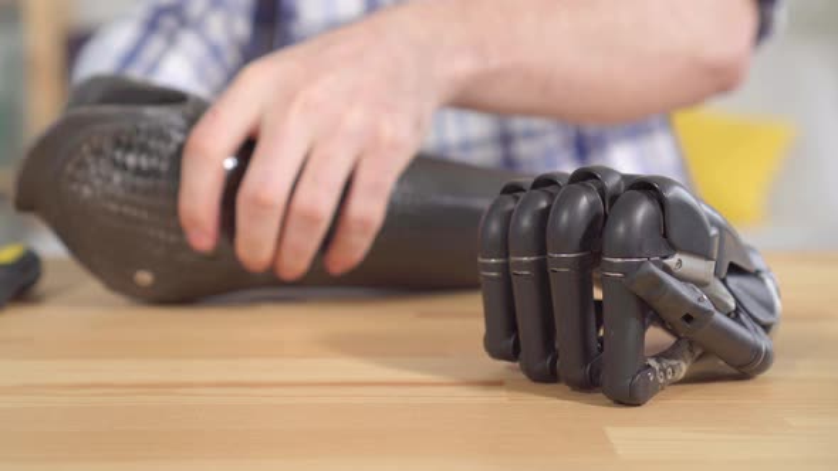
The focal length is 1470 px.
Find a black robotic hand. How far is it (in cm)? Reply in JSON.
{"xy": [635, 281], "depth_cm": 58.5}
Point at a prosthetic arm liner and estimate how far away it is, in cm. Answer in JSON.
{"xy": [141, 209], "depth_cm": 79.1}
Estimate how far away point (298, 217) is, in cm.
76.4
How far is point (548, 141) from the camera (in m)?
1.18
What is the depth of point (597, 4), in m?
0.93
